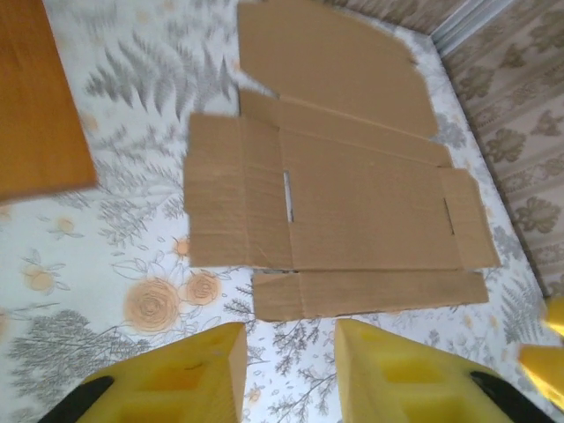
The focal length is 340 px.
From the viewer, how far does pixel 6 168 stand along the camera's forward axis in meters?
0.23

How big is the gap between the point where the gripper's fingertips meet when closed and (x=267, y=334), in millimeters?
225

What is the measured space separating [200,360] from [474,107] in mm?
775

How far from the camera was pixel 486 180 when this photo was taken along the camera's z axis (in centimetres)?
60.5

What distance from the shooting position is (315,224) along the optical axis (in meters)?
0.37

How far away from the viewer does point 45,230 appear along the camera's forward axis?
0.25m

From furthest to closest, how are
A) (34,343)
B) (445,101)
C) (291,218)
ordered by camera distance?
1. (445,101)
2. (291,218)
3. (34,343)

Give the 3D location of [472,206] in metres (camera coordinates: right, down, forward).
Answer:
(0.300, -0.009, 0.545)

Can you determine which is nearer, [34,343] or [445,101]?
[34,343]

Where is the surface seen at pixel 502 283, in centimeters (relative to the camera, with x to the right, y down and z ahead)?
(33.3, 10.9, 52.0)

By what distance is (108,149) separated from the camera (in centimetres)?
29.1

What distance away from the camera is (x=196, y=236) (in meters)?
0.30

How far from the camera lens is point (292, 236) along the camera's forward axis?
1.152 ft

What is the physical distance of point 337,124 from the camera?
0.45 m

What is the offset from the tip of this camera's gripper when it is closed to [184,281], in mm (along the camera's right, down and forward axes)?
(-85, 23, 192)

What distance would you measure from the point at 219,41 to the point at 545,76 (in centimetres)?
55.6

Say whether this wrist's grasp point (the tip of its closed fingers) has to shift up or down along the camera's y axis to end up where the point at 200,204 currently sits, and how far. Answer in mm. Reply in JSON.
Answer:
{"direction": "up", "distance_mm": 41}

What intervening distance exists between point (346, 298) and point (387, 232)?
0.369 ft

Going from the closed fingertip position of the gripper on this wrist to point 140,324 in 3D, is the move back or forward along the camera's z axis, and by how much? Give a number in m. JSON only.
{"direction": "forward", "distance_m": 0.164}

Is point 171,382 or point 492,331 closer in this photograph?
point 171,382

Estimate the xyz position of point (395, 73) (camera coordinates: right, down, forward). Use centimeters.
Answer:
(18.3, -23.0, 56.8)

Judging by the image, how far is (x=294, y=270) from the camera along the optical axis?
341mm

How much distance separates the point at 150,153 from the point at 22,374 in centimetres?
18.6

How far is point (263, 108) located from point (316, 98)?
0.09 metres

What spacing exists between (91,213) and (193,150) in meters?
0.11

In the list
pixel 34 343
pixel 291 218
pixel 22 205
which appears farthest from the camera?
pixel 291 218

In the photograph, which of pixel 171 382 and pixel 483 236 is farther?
pixel 483 236
